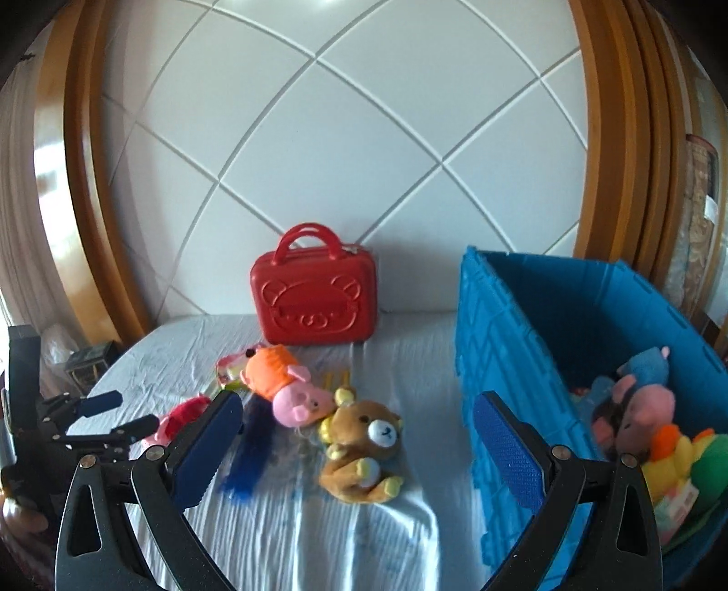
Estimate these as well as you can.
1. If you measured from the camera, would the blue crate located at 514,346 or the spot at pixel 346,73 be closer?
The blue crate located at 514,346 is nearer the lens.
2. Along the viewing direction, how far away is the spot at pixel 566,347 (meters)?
It's 0.521 m away.
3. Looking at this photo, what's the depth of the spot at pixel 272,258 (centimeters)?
Around 61.4 cm.
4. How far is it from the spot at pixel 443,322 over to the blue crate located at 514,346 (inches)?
roughly 20.6 in
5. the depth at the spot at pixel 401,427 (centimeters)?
Looks like 47.7 cm.
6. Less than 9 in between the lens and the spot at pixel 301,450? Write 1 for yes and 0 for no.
0
